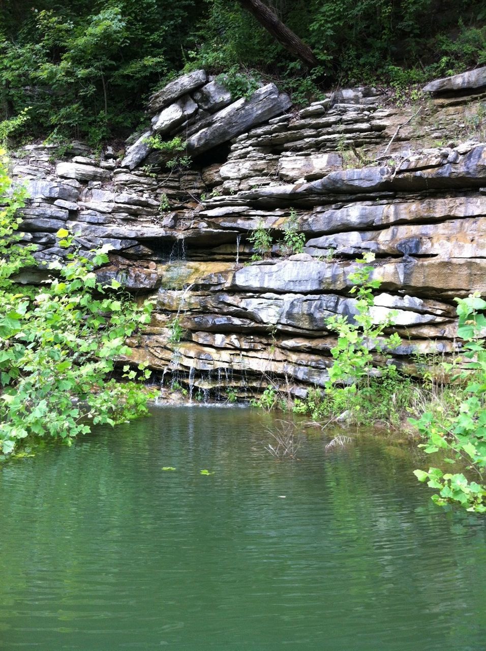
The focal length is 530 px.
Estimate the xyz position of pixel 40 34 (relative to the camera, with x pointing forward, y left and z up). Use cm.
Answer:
(1605, 610, 877)

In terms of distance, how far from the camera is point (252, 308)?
10570 millimetres

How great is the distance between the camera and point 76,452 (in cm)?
562

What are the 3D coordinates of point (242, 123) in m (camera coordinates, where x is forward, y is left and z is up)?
(12.86, 0.02, 4.89)

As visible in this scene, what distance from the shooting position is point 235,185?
12.7 metres

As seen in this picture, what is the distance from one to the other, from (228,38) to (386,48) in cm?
421

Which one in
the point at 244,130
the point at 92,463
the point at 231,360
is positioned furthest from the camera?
the point at 244,130

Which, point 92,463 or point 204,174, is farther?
point 204,174

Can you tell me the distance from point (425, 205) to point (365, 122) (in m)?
3.47

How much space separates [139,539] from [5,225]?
930 centimetres

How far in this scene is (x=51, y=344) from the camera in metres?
6.31

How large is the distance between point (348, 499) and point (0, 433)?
3.24 meters

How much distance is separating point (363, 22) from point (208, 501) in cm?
1317

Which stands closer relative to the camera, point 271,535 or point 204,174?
point 271,535

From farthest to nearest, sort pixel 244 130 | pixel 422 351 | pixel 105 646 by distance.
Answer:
pixel 244 130, pixel 422 351, pixel 105 646

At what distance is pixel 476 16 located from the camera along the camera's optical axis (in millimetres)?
12852

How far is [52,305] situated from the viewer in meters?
5.79

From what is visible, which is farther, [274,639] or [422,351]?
[422,351]

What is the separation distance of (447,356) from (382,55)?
8.87 m

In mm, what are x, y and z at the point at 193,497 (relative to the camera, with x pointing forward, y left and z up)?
(4141, 382, -1340)

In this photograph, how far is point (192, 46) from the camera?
624 inches

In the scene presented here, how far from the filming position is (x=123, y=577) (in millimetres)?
2760

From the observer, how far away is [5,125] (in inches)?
559
